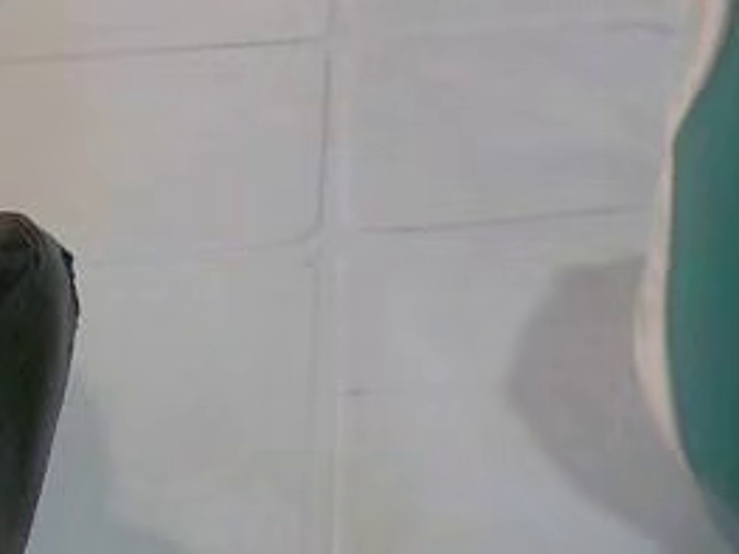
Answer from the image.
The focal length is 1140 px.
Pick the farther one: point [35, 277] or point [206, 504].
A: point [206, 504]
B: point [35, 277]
A
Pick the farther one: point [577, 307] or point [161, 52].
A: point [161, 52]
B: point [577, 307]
A
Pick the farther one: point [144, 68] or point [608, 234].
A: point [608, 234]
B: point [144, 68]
B
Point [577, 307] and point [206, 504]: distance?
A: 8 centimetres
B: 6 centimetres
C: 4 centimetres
A
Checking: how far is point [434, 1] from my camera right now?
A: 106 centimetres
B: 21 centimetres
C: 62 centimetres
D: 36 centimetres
D
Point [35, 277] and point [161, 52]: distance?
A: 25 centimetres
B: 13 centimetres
A
